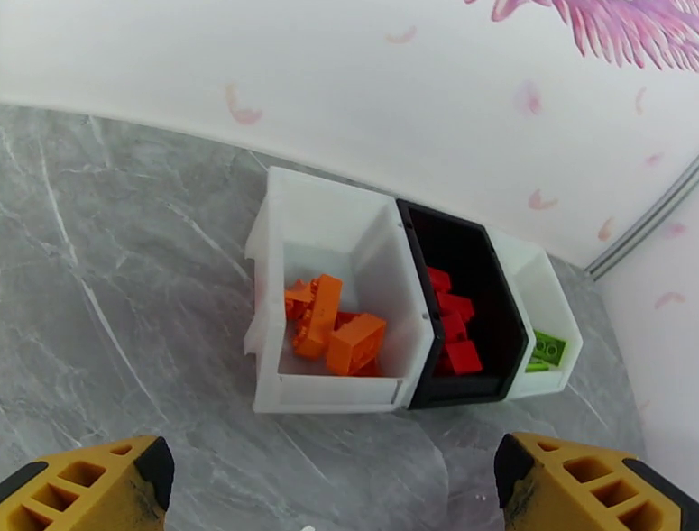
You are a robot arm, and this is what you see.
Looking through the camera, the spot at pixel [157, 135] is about 37 centimetres away.
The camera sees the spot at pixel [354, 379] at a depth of 25 centimetres.
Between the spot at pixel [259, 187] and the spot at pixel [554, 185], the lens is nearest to the spot at pixel [259, 187].
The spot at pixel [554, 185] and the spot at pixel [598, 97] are 18 centimetres apart.
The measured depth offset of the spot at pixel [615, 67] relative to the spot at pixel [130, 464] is 30 centimetres.
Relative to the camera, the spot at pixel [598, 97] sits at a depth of 41 centimetres.
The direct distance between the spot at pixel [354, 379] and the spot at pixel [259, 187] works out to 23 centimetres.
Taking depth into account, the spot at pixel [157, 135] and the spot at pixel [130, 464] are 39 centimetres apart.
